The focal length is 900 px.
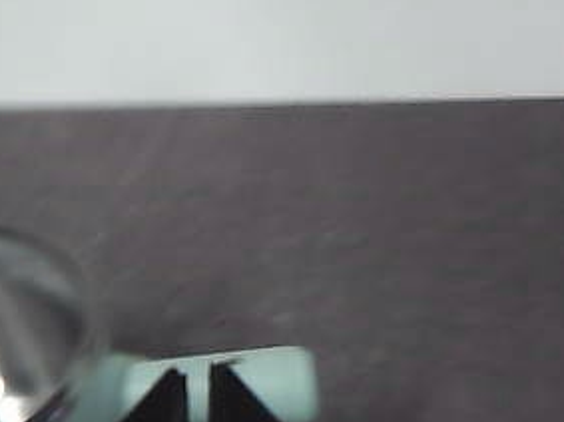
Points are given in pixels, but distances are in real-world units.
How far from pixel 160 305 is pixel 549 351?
233 millimetres

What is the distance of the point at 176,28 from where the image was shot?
2.542 ft

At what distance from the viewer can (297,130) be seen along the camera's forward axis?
746 mm

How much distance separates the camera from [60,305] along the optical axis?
37.0 cm

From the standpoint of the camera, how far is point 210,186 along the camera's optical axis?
2.261 ft

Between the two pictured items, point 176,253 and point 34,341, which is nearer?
point 34,341

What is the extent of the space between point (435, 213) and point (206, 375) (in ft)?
1.033

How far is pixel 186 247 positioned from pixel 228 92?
0.220m

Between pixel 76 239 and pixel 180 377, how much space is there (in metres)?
0.539

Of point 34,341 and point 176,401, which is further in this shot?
point 34,341

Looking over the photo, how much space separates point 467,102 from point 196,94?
0.235m

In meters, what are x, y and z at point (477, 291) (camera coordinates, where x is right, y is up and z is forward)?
(0.117, -0.049, 0.562)

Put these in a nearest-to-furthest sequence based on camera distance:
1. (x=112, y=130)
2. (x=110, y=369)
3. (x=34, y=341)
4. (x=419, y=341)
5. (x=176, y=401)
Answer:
(x=176, y=401) < (x=110, y=369) < (x=34, y=341) < (x=419, y=341) < (x=112, y=130)

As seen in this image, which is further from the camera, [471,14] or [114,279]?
[471,14]

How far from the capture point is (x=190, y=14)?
2.510 feet

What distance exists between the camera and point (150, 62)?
0.799 meters

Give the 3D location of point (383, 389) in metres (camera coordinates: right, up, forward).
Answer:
(0.055, -0.097, 0.503)

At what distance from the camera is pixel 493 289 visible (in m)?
0.562

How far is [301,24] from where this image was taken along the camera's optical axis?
75.2cm

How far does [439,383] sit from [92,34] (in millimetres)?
461

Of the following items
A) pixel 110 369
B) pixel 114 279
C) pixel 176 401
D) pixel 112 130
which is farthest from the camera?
pixel 112 130

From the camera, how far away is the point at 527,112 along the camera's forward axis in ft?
2.401

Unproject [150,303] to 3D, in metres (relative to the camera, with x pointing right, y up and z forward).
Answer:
(-0.085, -0.060, 0.580)
